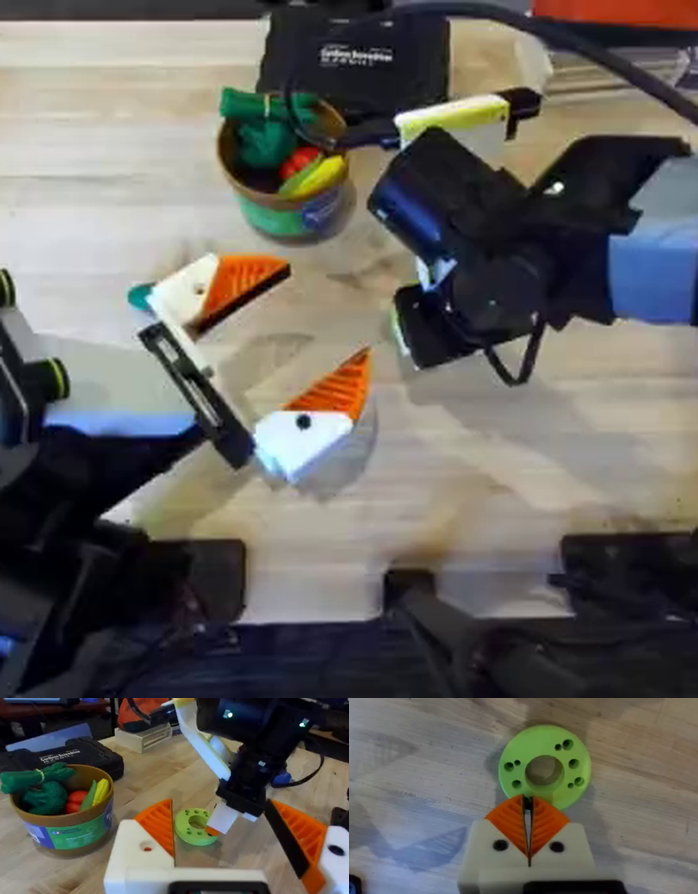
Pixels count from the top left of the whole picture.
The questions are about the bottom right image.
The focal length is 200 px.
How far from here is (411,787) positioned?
8.63 inches

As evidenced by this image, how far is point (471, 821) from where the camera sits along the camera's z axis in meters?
0.236

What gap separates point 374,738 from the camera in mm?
198

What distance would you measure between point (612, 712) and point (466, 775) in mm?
158

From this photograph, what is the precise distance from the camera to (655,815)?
231 mm

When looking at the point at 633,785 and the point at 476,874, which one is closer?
the point at 476,874

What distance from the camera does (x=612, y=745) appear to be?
0.653ft

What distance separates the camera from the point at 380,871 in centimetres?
26.9

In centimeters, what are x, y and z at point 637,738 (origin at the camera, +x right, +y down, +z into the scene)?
(10.9, -5.3, 19.6)

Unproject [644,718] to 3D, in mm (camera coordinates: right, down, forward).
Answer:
(112, -71, 188)

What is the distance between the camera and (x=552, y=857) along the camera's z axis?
0.131 m

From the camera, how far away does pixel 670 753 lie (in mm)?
201

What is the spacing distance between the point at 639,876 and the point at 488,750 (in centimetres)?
25.6

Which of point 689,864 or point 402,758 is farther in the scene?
point 689,864

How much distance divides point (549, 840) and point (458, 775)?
0.123m

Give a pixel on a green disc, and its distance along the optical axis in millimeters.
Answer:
[543,769], 206 millimeters

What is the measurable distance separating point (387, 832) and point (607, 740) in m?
0.274

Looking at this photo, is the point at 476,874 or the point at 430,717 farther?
the point at 430,717
